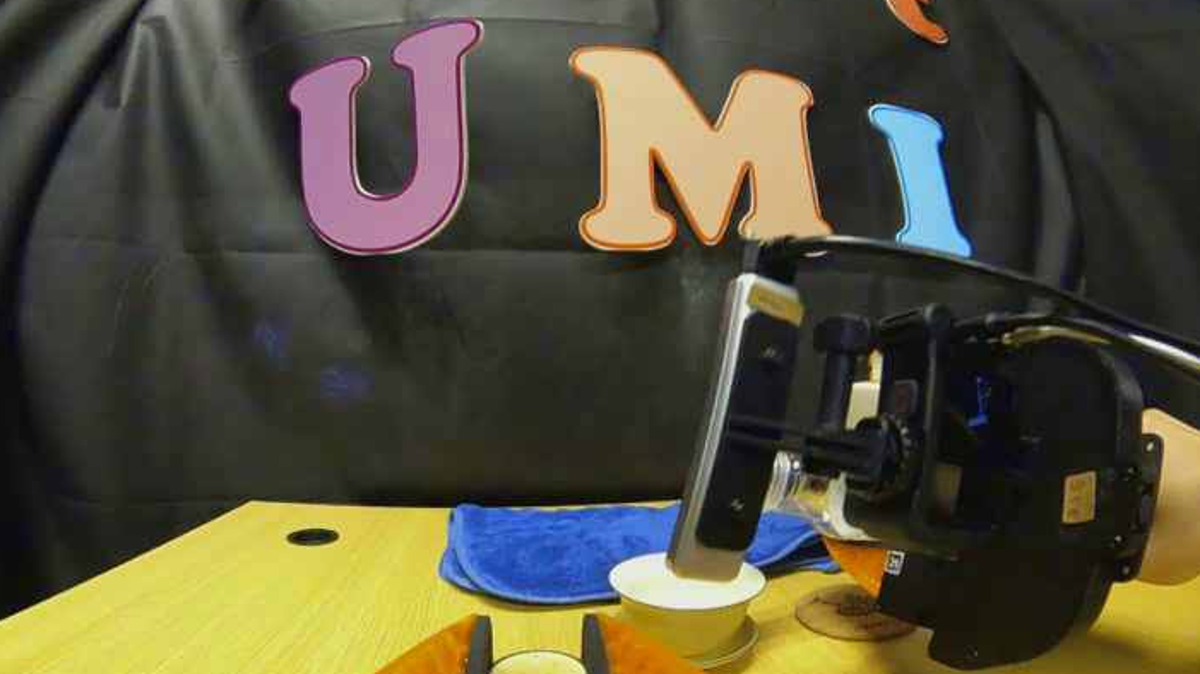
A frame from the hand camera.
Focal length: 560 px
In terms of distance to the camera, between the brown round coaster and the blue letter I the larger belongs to the blue letter I.
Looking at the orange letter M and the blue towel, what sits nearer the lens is the blue towel.
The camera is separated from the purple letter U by 57.0cm.
